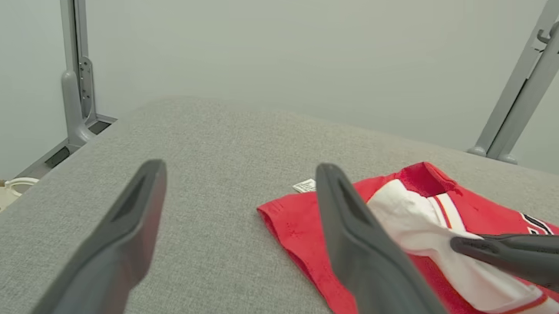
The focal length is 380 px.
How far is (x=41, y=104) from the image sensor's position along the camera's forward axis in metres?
0.728

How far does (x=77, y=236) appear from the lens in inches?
10.82

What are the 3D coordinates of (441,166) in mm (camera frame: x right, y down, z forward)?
(188, 12, 470)

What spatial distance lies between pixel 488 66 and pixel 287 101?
41.3 cm

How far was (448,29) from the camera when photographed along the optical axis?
783 mm

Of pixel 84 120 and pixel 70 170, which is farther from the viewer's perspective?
pixel 84 120

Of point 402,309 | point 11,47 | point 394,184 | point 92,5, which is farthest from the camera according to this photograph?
point 92,5

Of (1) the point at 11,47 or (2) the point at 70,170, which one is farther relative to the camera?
(1) the point at 11,47

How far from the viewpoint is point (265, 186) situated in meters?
0.365

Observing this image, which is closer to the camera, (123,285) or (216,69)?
(123,285)

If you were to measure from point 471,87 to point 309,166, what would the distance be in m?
0.576

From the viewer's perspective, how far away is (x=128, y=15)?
2.765 feet

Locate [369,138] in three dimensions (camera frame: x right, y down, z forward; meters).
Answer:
(0.115, -0.024, 0.504)

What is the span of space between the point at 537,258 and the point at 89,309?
267 millimetres

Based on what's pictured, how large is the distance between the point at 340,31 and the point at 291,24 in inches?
4.07

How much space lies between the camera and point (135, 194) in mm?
87

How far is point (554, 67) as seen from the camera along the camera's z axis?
789mm

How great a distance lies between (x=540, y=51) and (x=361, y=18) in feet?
1.131

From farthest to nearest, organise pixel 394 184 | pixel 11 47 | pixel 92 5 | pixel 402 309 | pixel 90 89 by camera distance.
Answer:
pixel 90 89
pixel 92 5
pixel 11 47
pixel 394 184
pixel 402 309

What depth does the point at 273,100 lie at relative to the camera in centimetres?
89.9

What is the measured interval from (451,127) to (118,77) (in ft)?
2.627

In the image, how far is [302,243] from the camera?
29.7cm

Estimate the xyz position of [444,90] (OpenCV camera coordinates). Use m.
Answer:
(0.344, -0.141, 0.841)
